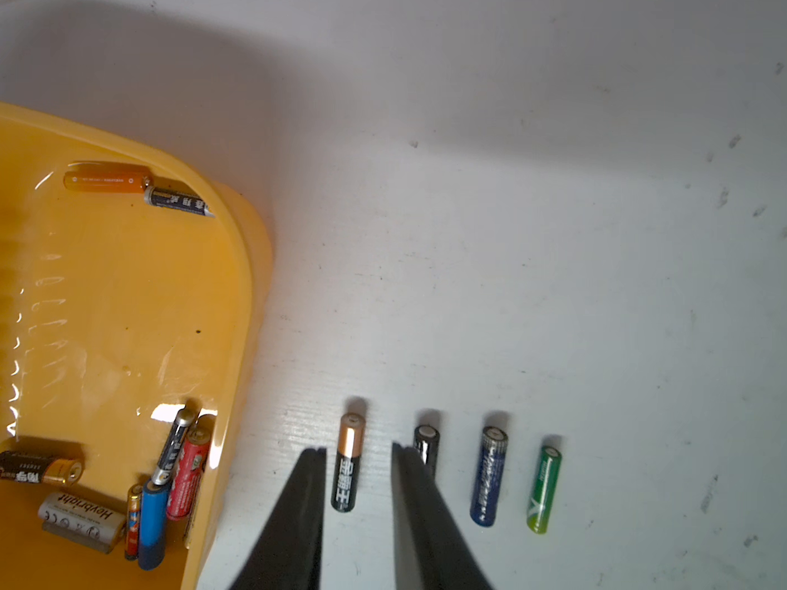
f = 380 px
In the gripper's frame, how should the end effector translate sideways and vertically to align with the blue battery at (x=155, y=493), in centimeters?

11.2 centimeters left, 11.9 centimeters down

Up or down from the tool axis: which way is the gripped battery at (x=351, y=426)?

down

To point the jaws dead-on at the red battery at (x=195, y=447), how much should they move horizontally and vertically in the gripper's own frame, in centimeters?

8.8 centimeters left, 9.4 centimeters down

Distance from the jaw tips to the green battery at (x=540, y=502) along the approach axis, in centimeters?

6.2 centimeters

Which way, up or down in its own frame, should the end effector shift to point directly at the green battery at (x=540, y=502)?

down

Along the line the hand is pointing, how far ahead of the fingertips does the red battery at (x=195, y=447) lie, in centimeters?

7.7 centimeters

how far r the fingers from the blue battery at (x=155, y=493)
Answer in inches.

7.0 inches

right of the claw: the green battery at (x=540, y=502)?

yes

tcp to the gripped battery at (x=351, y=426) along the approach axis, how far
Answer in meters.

0.078 meters

